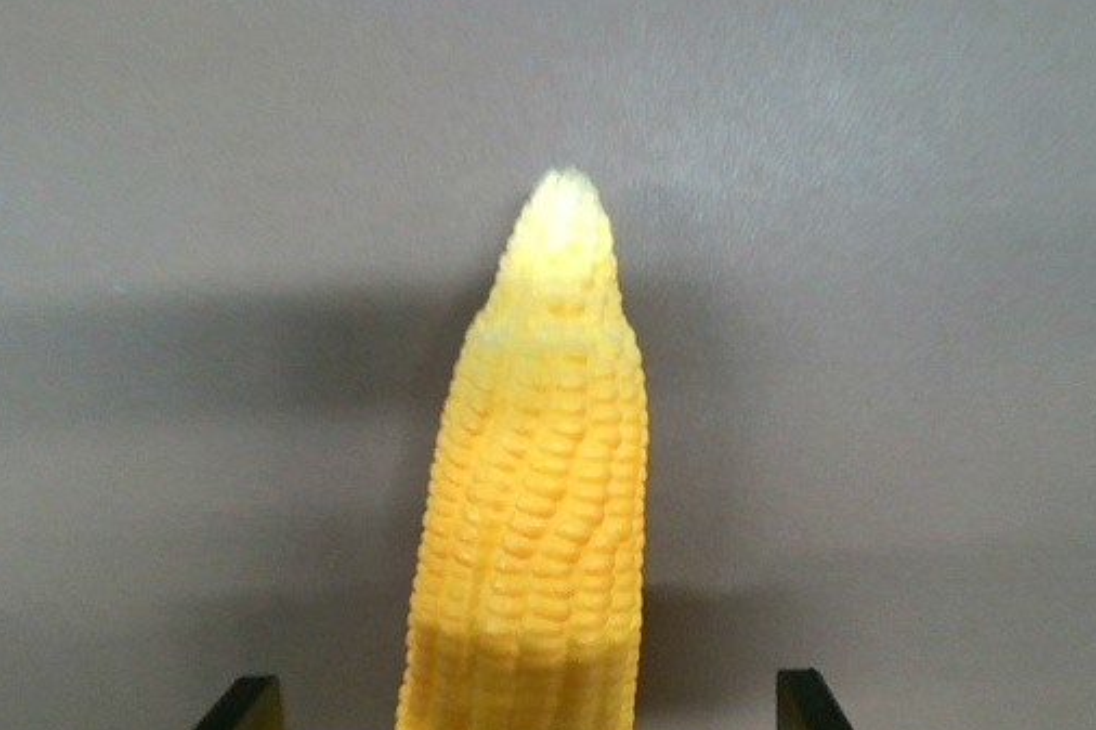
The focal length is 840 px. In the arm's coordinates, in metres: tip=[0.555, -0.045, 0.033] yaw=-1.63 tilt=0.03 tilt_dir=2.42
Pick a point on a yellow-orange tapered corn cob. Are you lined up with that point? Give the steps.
Yellow-orange tapered corn cob: at (518, 694)
Where the gripper would land: (532, 683)
Gap right in the picture ≈ -0.001 m
Gap up in the picture ≈ 0.004 m
Picture right, in the arm's axes = (cos(yaw), sin(yaw)) = (cos(-1.63), sin(-1.63)) = (-0.059, -0.998)
Picture up, in the arm's axes = (-sin(yaw), cos(yaw)) = (0.998, -0.059)
Move = gap right × picture right + gap up × picture up = -0.001 × (-0.059, -0.998) + 0.004 × (0.998, -0.059) = (0.004, 0.001) m
Goal = tip + move = (0.555, -0.045) + (0.004, 0.001) = (0.559, -0.044) m
Distance to move = √(0.004² + 0.001²) = 0.004 m
Lined up (within 0.02 m)? 0.004 < 0.02, so yes
